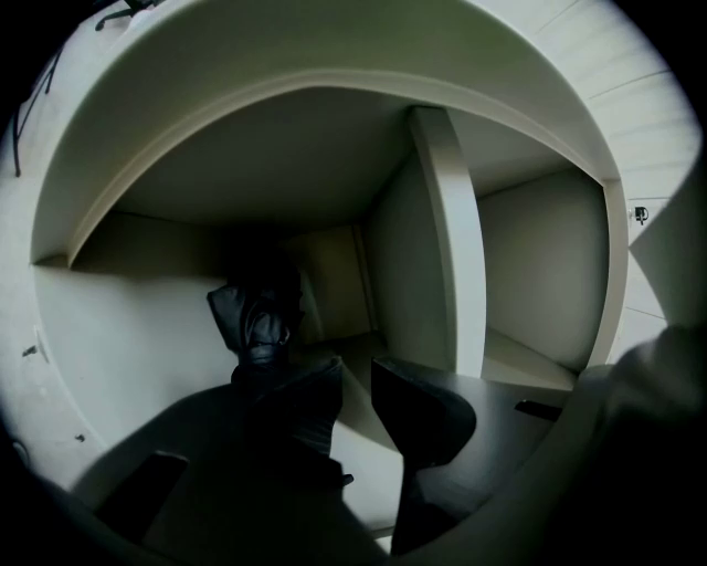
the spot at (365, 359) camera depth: 33.0 cm
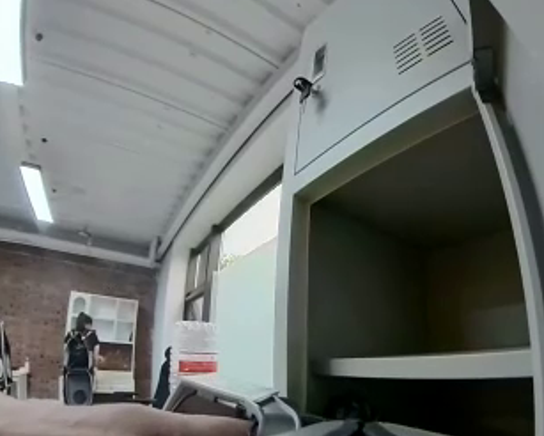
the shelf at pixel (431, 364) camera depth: 17.6 cm
